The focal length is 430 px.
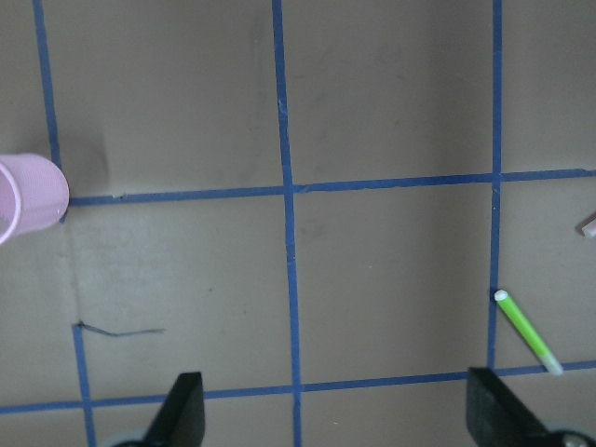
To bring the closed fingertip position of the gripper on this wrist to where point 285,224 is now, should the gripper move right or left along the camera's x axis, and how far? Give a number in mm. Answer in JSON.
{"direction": "left", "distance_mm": 28}

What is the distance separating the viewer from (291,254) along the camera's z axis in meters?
0.494

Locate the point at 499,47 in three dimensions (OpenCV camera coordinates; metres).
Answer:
(0.218, -0.192, 0.473)

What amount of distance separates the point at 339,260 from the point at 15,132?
375 mm

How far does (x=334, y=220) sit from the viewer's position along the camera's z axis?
0.491 m

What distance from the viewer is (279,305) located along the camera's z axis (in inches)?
19.76

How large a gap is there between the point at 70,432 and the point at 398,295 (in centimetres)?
42.1

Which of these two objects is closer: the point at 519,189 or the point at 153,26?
the point at 153,26

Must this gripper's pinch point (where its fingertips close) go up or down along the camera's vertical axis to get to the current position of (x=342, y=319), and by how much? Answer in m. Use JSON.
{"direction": "down", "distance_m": 0.056}

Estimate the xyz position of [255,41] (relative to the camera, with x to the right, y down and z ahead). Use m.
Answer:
(-0.047, -0.192, 0.457)

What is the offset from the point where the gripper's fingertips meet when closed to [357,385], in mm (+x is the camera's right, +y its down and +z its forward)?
(57, 137, 362)

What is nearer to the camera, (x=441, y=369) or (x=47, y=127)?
(x=47, y=127)

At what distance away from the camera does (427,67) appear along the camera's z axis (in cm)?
47.2

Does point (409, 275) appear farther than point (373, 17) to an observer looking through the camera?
Yes

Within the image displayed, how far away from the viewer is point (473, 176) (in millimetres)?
492

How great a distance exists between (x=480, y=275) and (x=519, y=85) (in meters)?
0.219

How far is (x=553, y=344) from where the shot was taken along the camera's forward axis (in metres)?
0.529

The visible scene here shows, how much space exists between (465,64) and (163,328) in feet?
1.471

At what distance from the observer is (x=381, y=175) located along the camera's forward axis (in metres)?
0.486

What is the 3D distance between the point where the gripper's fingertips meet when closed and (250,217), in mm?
338

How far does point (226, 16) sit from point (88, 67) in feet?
0.504

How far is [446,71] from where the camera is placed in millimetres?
473

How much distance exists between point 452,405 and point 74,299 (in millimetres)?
465

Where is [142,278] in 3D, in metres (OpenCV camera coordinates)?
(-0.178, 0.062, 0.488)

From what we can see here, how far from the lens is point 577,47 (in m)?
0.477
